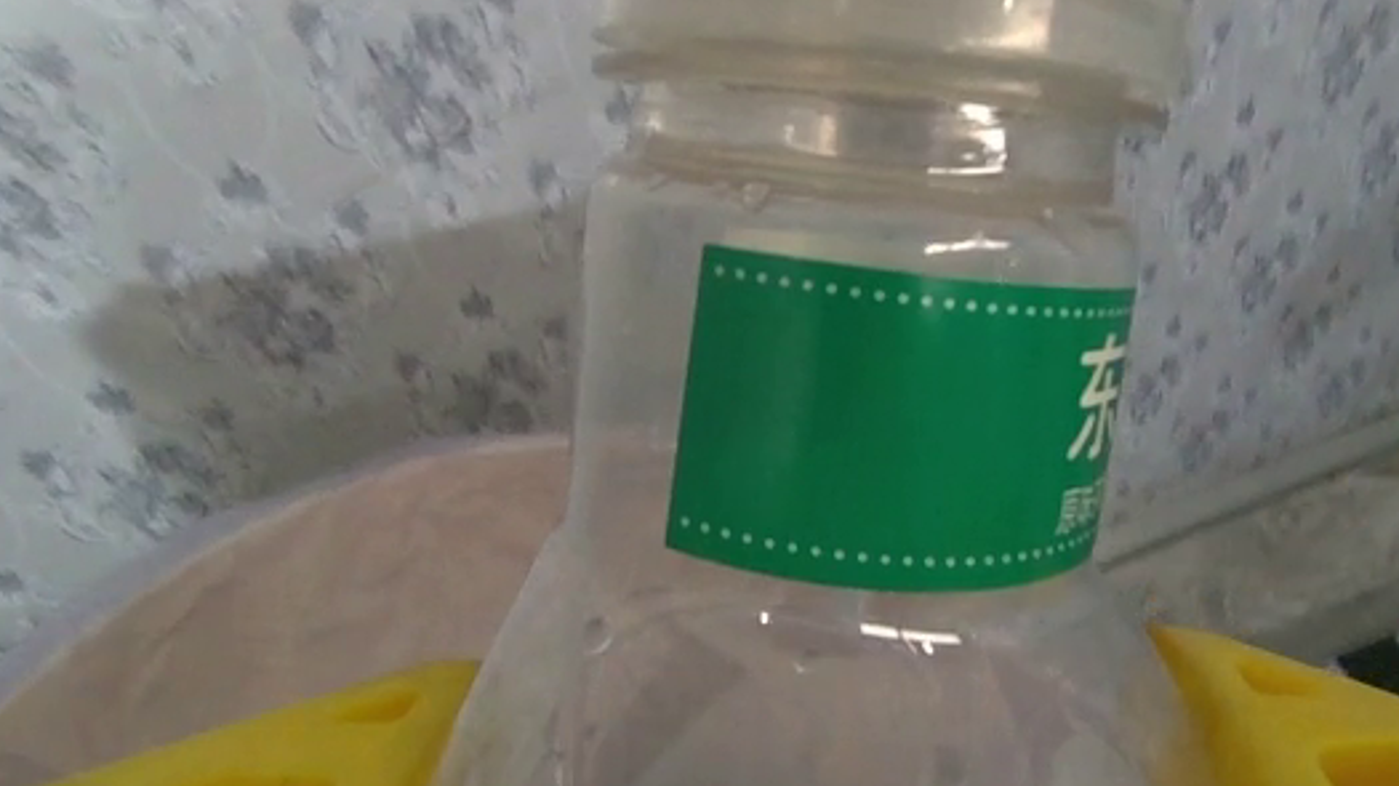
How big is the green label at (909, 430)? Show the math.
Physical size: about 3.1 cm
Edge pixels: (683, 405), (1107, 452)
Apparent size = sqrt((1107 - 683)^2 + (452 - 405)^2) = 427 px
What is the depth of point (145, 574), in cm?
24.8
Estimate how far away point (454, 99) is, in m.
0.315
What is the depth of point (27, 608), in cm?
36.2
